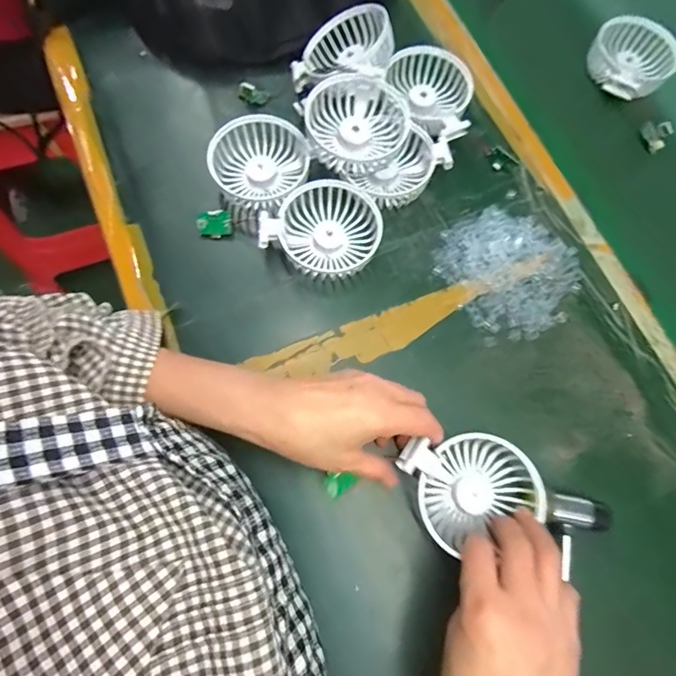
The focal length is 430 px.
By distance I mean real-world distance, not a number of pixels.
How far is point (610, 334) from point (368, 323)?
0.218 meters

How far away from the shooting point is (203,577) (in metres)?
0.205

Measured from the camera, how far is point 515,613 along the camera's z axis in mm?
249

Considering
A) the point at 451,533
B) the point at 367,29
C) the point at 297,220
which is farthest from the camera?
the point at 367,29

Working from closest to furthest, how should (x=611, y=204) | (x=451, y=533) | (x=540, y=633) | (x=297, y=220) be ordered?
1. (x=540, y=633)
2. (x=451, y=533)
3. (x=297, y=220)
4. (x=611, y=204)

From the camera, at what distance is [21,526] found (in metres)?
0.171

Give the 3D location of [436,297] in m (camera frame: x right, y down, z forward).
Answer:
(0.090, -0.037, 0.391)

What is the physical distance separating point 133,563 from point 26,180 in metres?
1.329

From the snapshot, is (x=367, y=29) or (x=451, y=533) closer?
(x=451, y=533)

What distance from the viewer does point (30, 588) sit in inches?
6.53

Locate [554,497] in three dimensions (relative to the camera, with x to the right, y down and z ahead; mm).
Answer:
(166, 122, 329)

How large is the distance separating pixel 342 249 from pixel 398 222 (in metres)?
0.063

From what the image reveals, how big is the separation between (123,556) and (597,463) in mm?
351

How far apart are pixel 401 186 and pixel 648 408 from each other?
0.295 metres

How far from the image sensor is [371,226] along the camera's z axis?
1.314 ft

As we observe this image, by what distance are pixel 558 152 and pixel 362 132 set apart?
322 millimetres

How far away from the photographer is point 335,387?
0.289 metres

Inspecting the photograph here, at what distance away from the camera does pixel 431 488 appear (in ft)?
1.101

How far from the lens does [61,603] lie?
172 mm

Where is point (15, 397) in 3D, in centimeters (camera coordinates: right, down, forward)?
(-15.5, 2.9, 20.6)

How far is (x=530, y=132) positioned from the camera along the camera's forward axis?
45.1 cm

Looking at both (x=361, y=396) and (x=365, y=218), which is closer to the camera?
(x=361, y=396)

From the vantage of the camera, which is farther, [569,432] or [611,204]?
[611,204]
